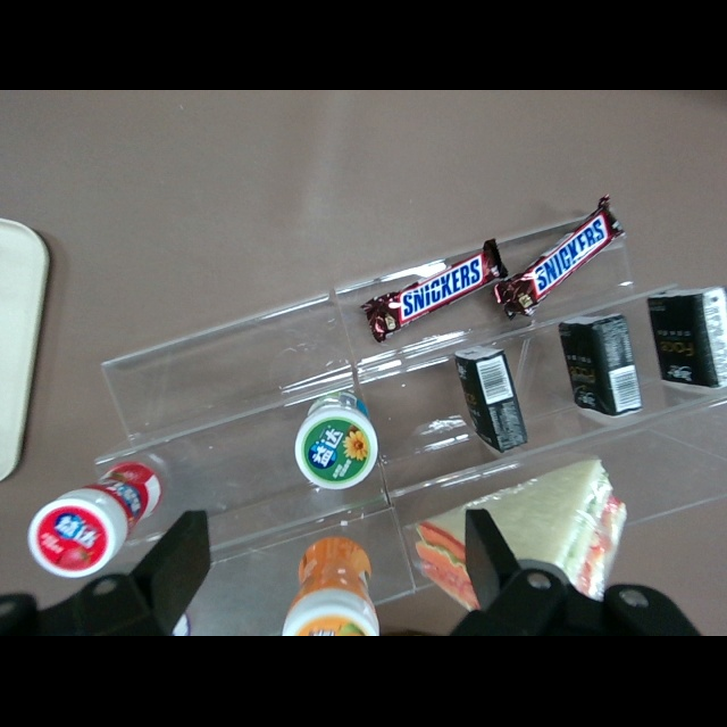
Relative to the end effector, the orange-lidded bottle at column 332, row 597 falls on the left.
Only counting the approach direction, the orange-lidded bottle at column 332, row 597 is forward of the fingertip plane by 8cm.
